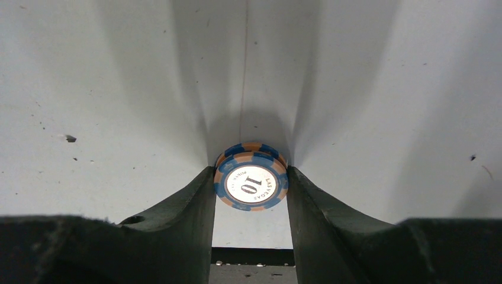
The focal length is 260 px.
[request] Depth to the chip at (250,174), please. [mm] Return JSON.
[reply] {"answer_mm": 134}
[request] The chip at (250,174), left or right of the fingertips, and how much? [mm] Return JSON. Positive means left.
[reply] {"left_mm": 1}
